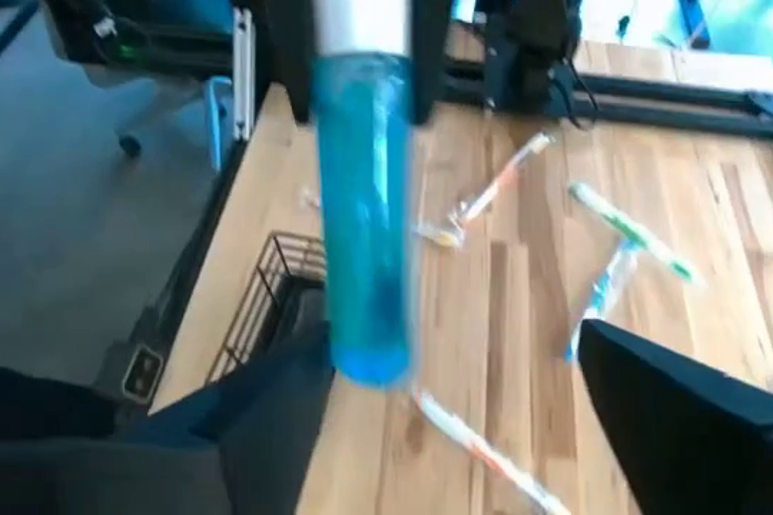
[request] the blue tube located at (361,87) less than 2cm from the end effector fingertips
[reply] no
